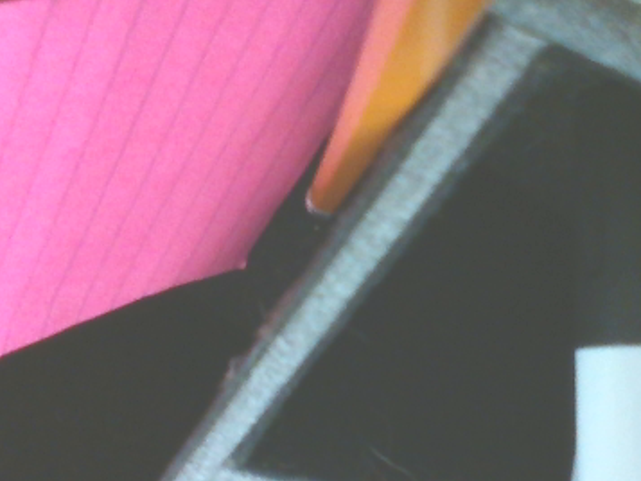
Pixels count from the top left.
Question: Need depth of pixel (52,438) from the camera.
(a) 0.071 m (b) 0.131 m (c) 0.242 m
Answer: c

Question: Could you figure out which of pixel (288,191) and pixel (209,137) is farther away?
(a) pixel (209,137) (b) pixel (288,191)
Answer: b

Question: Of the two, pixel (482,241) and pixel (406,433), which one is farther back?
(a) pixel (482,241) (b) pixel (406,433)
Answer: a

